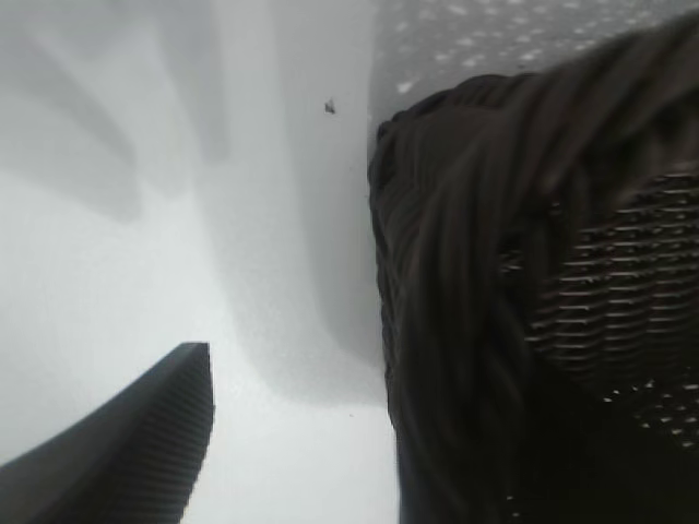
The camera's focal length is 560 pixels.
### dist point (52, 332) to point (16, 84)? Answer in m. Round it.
0.07m

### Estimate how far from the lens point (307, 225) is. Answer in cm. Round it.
19cm

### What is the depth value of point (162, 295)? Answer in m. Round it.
0.18m

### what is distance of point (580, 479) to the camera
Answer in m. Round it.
0.09m

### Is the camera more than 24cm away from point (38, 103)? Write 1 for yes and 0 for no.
0

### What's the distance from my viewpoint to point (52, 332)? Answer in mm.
172mm

